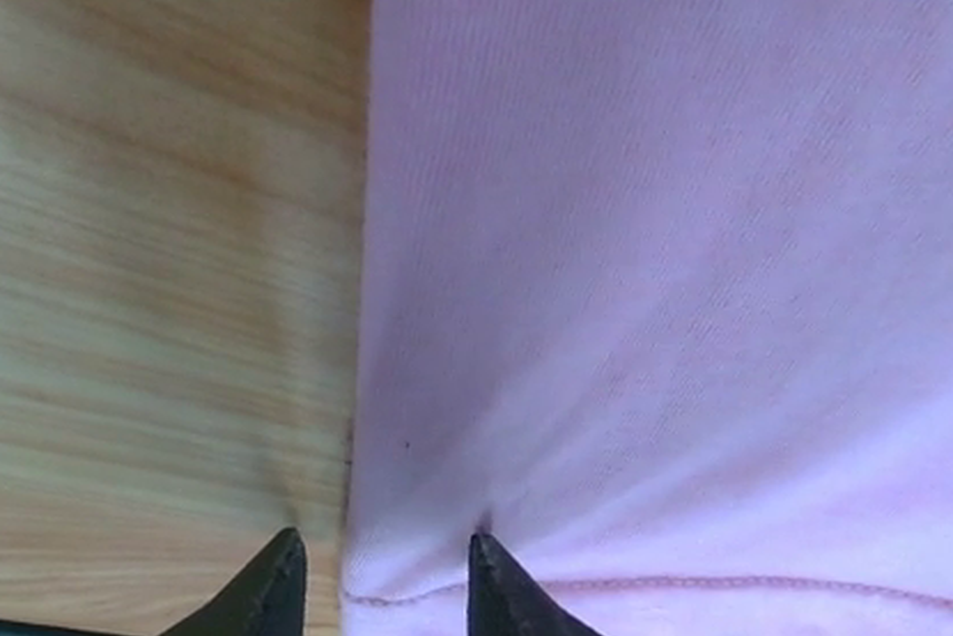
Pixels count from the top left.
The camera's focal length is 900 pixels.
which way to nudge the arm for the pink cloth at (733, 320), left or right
Right.
